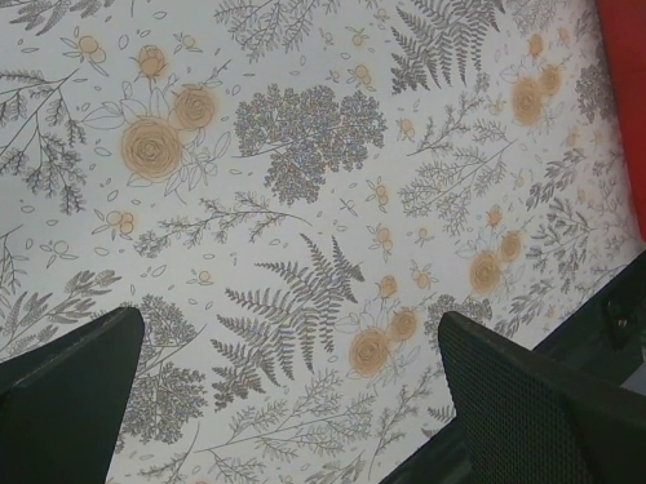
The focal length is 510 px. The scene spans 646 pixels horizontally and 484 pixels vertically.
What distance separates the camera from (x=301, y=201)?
38.6cm

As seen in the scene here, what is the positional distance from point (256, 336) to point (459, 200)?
0.739 ft

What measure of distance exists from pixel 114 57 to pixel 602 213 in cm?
52.5

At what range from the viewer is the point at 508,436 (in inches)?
4.00

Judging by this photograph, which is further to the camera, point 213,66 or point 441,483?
point 441,483

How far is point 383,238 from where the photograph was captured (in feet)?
1.404

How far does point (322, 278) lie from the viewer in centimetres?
39.9

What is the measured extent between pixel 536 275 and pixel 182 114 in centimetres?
38.8

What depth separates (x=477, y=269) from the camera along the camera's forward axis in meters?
0.487

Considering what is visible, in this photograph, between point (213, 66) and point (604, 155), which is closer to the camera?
point (213, 66)

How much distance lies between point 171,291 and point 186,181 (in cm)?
7.5

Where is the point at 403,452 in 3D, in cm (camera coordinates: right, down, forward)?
(7.3, 19.0, 45.4)

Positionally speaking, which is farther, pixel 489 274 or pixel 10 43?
pixel 489 274

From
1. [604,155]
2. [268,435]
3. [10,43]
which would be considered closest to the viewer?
[10,43]

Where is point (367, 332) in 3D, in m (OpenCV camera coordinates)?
(0.037, 0.076, 0.425)

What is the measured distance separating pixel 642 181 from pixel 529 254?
0.602ft

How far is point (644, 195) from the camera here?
0.596 meters

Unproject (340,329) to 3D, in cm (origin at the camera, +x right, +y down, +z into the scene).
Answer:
(1.4, 7.1, 41.1)

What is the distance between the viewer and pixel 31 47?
0.945 feet

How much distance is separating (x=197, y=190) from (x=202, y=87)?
0.229 feet

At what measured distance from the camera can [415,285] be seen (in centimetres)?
44.9

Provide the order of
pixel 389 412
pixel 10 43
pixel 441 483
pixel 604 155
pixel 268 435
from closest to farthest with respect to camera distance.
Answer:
pixel 10 43 < pixel 268 435 < pixel 389 412 < pixel 441 483 < pixel 604 155

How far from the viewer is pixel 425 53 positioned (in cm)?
43.9
